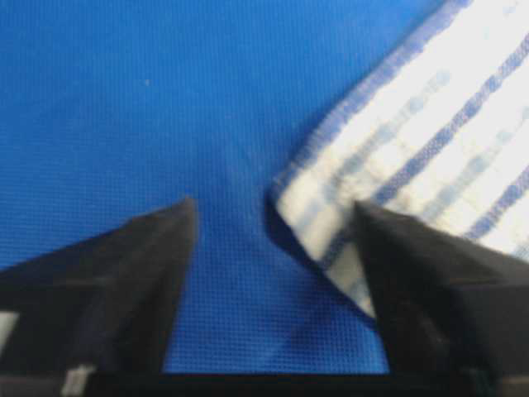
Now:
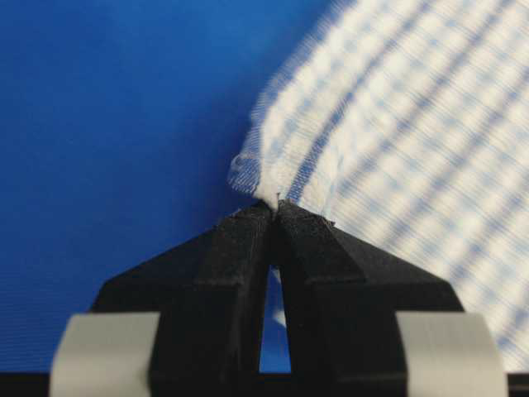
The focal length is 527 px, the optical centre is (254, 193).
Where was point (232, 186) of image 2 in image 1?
moved
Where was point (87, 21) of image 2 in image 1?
out of view
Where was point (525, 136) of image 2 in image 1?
out of view
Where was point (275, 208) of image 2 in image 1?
on the gripper
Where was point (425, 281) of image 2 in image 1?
on the gripper
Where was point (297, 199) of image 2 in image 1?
moved
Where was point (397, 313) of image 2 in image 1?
on the gripper
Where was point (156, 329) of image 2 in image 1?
on the gripper
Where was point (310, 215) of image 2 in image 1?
on the gripper
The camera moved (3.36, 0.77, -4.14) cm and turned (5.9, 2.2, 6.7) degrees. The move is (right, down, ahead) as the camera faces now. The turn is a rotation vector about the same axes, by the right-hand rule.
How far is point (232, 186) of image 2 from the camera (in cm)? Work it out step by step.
Match in image 1: it moved, so can't triangulate
Estimated depth ≈ 20.1 cm
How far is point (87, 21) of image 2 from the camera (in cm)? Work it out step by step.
Match in image 1: out of view, so can't triangulate
Estimated depth ≈ 23.3 cm
